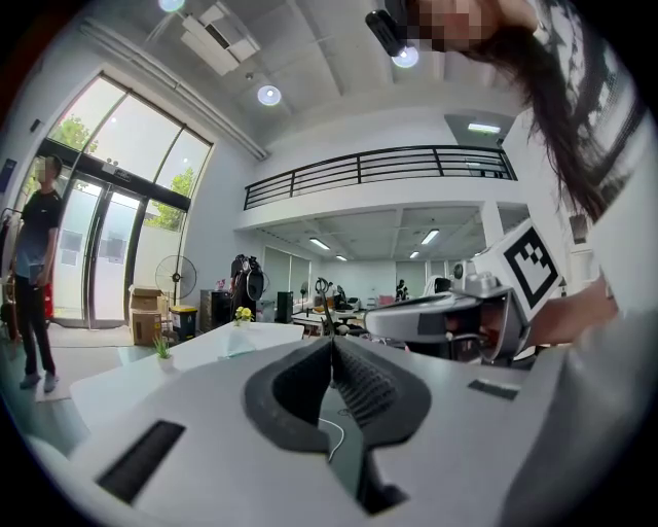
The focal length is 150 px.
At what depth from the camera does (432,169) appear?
7.473ft

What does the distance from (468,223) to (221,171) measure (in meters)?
6.354

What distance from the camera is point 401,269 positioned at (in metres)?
6.306

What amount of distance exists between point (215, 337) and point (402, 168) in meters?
3.493

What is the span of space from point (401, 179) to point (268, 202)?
300.6 cm

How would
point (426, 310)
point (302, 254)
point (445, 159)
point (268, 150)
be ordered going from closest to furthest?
point (426, 310), point (445, 159), point (268, 150), point (302, 254)

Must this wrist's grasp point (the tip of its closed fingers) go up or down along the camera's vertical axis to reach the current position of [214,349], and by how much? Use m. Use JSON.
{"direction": "down", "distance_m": 0.374}

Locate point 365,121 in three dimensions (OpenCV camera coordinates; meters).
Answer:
(0.825, -3.207, 2.805)

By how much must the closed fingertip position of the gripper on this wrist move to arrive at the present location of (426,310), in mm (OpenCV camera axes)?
(76, -11, 9)

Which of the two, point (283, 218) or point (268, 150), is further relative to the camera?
point (268, 150)

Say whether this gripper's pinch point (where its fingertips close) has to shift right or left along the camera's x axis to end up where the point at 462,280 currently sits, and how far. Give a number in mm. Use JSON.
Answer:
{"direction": "right", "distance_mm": 139}

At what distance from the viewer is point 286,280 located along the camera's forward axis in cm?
576.8

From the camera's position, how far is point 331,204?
2708 mm

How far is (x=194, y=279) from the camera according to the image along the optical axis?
249.9 cm

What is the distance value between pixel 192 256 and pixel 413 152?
16.173 ft

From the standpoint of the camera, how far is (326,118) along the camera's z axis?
10.292ft

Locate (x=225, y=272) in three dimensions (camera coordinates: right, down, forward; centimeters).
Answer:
(-251.5, 27.1, 333.5)

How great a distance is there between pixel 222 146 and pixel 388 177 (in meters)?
4.172

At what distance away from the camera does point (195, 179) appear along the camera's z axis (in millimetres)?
2724

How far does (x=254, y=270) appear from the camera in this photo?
2.371 m

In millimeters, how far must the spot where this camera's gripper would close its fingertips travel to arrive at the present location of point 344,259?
6836

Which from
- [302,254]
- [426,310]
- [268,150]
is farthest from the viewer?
[302,254]

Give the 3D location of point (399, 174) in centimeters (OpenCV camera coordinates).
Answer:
(130.6, -162.4, 253.6)

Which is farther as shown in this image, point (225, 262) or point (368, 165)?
point (225, 262)

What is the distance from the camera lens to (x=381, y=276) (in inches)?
256.99

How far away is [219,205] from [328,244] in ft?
11.556

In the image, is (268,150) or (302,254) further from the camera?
(302,254)
